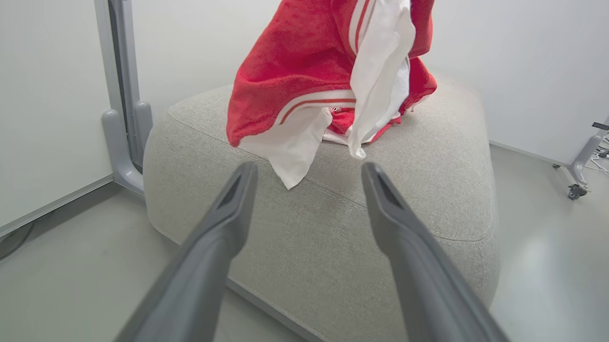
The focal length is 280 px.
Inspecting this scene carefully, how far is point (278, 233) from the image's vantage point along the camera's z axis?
1.185 feet

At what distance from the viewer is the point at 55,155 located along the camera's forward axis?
1.835 feet

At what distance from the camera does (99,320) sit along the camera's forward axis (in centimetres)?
49.5

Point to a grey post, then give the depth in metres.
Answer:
[118,126], 0.651 metres

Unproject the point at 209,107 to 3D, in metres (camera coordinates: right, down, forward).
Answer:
(-0.152, -0.103, 0.447)

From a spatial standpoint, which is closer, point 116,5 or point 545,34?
point 116,5

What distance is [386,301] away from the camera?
31.4 centimetres

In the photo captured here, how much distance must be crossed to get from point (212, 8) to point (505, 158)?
1408mm

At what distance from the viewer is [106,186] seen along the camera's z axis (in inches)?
29.96

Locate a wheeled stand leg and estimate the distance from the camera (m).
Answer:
(581, 183), 1.080 m

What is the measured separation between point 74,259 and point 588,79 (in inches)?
70.91

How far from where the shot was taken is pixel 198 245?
76 mm

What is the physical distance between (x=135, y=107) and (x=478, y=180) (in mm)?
737

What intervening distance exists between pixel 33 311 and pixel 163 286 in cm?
64.1

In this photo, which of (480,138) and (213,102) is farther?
(480,138)

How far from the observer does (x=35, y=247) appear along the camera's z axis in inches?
23.01

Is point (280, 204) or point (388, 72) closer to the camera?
point (388, 72)

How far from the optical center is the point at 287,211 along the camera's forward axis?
1.138 feet

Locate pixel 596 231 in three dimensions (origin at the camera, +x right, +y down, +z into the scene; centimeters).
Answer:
(106.8, 22.7, 92.9)
